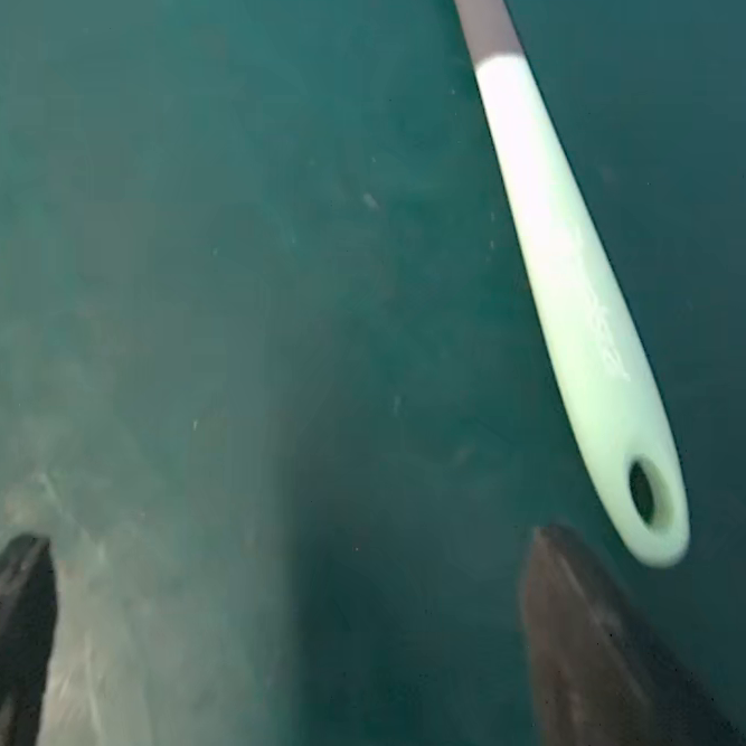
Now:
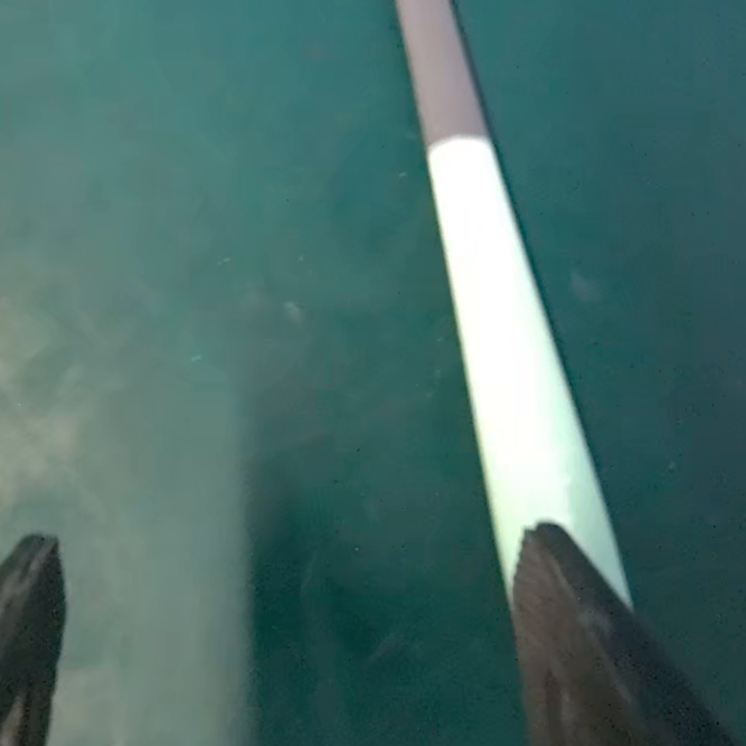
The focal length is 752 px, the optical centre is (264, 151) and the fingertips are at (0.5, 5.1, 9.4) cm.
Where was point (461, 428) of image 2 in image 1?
[516, 283]
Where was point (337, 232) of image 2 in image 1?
[401, 137]
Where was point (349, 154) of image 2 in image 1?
[405, 79]
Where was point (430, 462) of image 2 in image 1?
[487, 316]
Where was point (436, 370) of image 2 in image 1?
[491, 242]
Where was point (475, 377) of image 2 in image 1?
[526, 240]
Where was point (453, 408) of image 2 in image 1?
[507, 269]
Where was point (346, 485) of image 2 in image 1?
[421, 337]
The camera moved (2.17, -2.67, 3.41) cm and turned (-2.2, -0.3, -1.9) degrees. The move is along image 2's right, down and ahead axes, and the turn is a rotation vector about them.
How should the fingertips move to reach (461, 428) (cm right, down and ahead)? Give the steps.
Match in image 1: (516, 283)
Lens distortion: small
Without the rotation = (516, 283) rotated by (2.2, 0.3, 1.9) degrees = (515, 262)
Parallax in y = 262 − 428 = -166 px
Pixels from centre = 262 − 151 = 111 px
Depth = (focal length × move down − pixels from centre × move ahead) ÷ parallax = (752 × (-2.67) − 111 × 3.41) ÷ (-166) = (-2007.84 − 378.51) ÷ (-166) = -2386.35 ÷ (-166) = 14.4 cm
Right of the camera ≈ 3.8 cm
Down from the camera ≈ 5.0 cm
Offset = (right, down, depth) − fingertips = (3.8, 5.0, 14.4) − (0.5, 5.1, 9.4) = (3.3, -0.1, 5.0) cm
Between the fingers? no
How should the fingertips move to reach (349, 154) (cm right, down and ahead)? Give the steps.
Match in image 1: (405, 79)
Lens distortion: small
Without the rotation = (405, 79) rotated by (2.2, 0.3, 1.9) degrees = (413, 54)
Parallax in y = 54 − 154 = -100 px
Pixels from centre = 54 − 151 = -97 px
Depth = (focal length × move down − pixels from centre × move ahead) ÷ parallax = (752 × (-2.67) − (-97) × 3.41) ÷ (-100) = (-2007.84 − (-330.77)) ÷ (-100) = -1677.07 ÷ (-100) = 16.8 cm
Right of the camera = (x − centre x) × depth ÷ focal length = (349 − 264) × 16.8 ÷ 752 = 1.9 cm
Down from the camera = (y − centre y) × depth ÷ focal length = (154 − 151) × 16.8 ÷ 752 = 0.1 cm
Offset = (right, down, depth) − fingertips = (1.9, 0.1, 16.8) − (0.5, 5.1, 9.4) = (1.4, -5.0, 7.4) cm
Between the fingers? no
